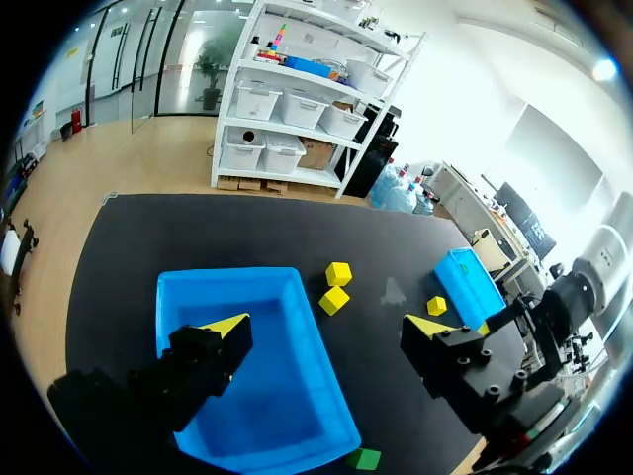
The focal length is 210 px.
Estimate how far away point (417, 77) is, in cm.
166.4
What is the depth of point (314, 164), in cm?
171.1
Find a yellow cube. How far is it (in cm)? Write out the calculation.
Location: (334, 297)
Opposite edges: (323, 309), (343, 291)
Size in the image = √((343 − 323)² + (309 − 291)²) = 27 px
Physical size ≈ 4.1 cm
Distance from the camera = focal length × physical size ÷ size in the image = 210 × 4.1 ÷ 27 = 31.9 cm
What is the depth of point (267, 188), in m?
1.597
